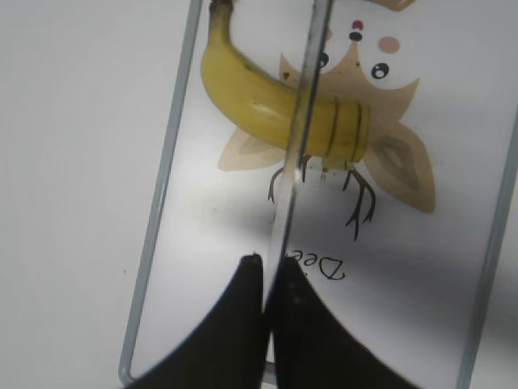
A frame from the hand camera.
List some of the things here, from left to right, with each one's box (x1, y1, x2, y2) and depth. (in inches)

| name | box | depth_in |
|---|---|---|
| white cutting board | [131, 0, 518, 388] | 9.9 |
| yellow banana | [202, 0, 370, 162] | 8.9 |

